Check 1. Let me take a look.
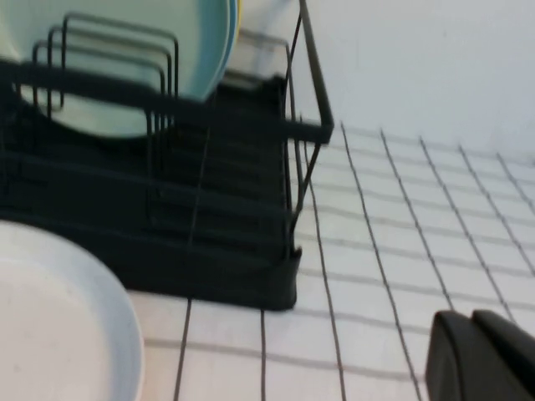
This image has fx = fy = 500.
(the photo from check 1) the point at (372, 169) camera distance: 55.0 cm
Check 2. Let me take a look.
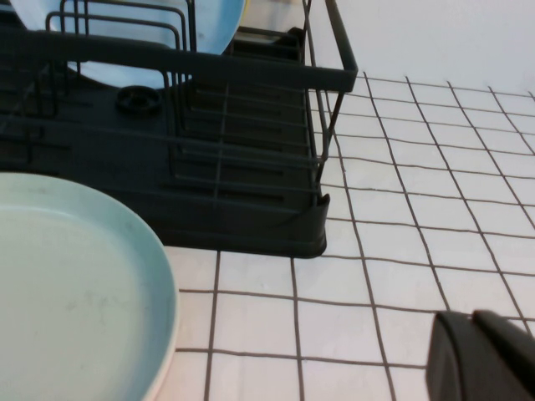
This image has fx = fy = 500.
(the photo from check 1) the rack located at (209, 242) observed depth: 36.2 cm
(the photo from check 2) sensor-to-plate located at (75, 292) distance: 28.3 cm
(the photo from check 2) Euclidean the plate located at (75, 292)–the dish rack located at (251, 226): 11.7 cm
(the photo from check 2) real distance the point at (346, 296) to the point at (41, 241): 19.2 cm
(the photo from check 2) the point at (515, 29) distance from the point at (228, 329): 49.1 cm
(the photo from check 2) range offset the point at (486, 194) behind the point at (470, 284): 8.7 cm
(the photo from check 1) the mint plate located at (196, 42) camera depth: 45.0 cm
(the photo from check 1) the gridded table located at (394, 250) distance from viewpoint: 44.6 cm
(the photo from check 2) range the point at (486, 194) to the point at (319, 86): 25.1 cm
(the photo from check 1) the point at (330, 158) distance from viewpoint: 54.9 cm
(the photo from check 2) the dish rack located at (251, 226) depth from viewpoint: 33.8 cm
